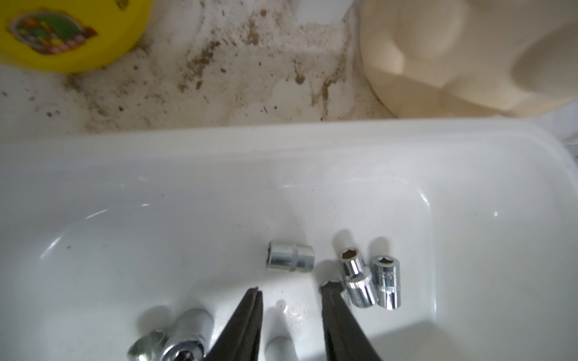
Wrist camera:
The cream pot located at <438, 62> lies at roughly 74 mm from the camera.
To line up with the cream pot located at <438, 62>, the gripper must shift right.
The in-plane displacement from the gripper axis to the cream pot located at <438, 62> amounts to 54 mm right and 92 mm up.
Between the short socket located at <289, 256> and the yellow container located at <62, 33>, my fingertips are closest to the short socket.
